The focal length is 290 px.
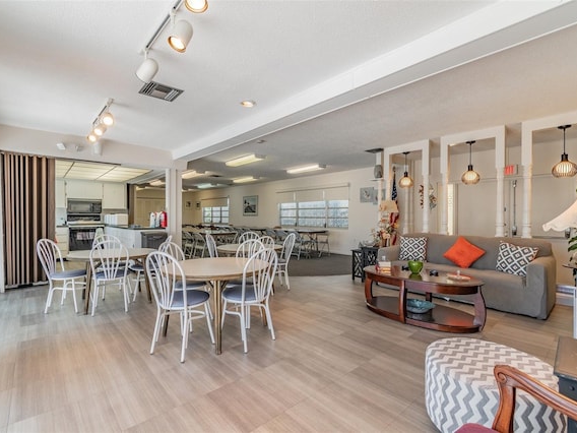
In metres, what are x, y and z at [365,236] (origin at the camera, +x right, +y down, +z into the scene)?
(2.22, 0.57, 8.34)

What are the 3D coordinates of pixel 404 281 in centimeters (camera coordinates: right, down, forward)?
(136, 75, 336)

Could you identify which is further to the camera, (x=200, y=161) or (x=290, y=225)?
(x=290, y=225)

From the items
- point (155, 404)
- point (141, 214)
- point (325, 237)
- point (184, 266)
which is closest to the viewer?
point (155, 404)

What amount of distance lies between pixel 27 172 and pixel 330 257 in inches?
277

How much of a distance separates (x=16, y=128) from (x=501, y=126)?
768 cm

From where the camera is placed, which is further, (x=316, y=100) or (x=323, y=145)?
(x=323, y=145)

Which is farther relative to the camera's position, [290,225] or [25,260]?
[290,225]

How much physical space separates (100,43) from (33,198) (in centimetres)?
400

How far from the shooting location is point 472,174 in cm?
488

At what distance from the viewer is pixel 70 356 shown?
2.47m

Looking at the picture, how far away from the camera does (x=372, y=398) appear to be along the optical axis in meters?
1.95

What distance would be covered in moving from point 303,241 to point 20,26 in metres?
7.84

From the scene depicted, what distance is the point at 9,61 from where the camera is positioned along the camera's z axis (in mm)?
2551

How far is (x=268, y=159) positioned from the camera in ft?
22.6

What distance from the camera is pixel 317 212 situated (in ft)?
32.1

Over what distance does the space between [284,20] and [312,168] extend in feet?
19.7

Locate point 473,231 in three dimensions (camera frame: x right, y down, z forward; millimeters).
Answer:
(4146, 328, 6468)

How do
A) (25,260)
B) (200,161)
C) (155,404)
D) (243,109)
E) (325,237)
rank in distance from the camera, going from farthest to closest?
(325,237) > (200,161) > (25,260) > (243,109) > (155,404)

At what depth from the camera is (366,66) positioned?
2.62m

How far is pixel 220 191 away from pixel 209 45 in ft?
38.4

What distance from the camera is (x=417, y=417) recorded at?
1785 millimetres

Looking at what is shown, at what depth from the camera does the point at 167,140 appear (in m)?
5.47
